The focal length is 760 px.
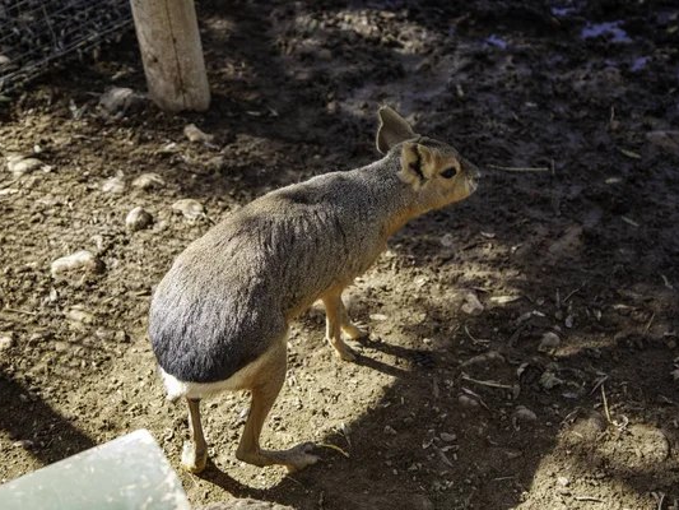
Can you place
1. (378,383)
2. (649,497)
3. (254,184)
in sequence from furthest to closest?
(254,184)
(378,383)
(649,497)

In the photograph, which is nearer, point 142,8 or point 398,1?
point 142,8

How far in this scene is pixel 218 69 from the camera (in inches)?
231

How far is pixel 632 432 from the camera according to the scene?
11.7 ft

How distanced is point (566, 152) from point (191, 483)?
3350mm

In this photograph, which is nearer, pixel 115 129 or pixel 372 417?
pixel 372 417

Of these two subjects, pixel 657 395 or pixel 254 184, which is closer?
pixel 657 395

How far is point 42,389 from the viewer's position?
372cm

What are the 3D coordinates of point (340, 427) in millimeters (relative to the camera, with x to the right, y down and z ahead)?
(6, 836, 3672)

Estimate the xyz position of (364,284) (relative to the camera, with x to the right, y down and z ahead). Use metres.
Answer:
(0.15, 0.18, 4.44)

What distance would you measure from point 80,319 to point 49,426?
2.22 ft

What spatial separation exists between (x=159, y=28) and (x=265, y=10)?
5.59 feet

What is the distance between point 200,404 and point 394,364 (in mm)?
1021

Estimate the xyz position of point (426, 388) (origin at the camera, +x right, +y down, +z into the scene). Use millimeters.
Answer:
(440, 676, 3849)

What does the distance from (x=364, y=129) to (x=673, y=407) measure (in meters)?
2.78

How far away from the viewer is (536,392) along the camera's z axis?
3.81 metres

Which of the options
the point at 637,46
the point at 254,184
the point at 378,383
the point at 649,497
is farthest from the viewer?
the point at 637,46

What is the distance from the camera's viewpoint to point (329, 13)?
256 inches

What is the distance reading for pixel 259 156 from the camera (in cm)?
517

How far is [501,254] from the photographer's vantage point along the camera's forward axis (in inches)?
180

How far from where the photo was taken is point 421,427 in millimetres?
3665

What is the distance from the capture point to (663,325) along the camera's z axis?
4.07 meters

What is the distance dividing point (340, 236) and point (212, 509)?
1.50m
